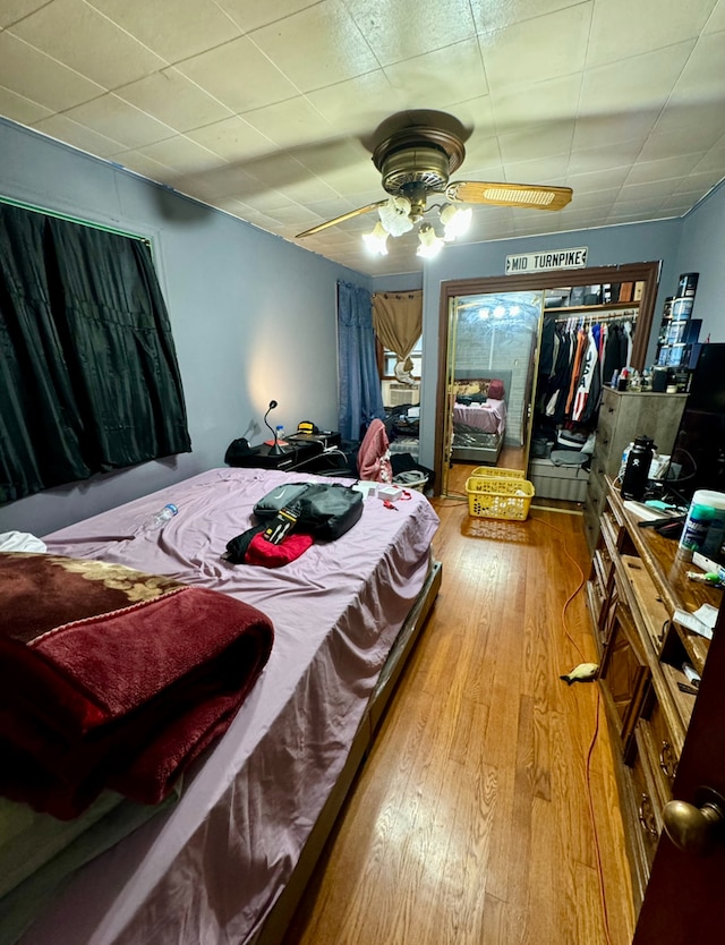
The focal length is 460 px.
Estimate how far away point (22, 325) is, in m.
1.77
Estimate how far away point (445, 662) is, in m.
1.94
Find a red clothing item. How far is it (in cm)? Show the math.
Location: (276, 551)
Edges: (245, 555), (313, 542)
Size in the image = √((313 - 245)² + (555 - 542)²) = 69 px
Real size ≈ 23.9 cm
Depth = focal length · real size / size in the image = 460 · 23.9 / 69 = 159.3 cm
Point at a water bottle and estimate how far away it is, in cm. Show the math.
Location: (638, 468)
Edges: (631, 497), (645, 436)
Size in the image = √((645 - 631)² + (497 - 436)²) = 63 px
Real size ≈ 24.3 cm
Depth = focal length · real size / size in the image = 460 · 24.3 / 63 = 177.4 cm
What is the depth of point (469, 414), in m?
4.64
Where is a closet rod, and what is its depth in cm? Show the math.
Location: (598, 316)
Edges: (555, 318), (636, 315)
Size in the image = √((636 - 555)² + (318 - 315)²) = 81 px
Real size ≈ 65.9 cm
Depth = focal length · real size / size in the image = 460 · 65.9 / 81 = 374.2 cm
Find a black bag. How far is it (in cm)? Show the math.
Location: (315, 508)
Edges: (257, 502), (361, 512)
Size in the image = √((361 - 257)² + (512 - 502)²) = 104 px
Real size ≈ 41.5 cm
Depth = focal length · real size / size in the image = 460 · 41.5 / 104 = 183.6 cm
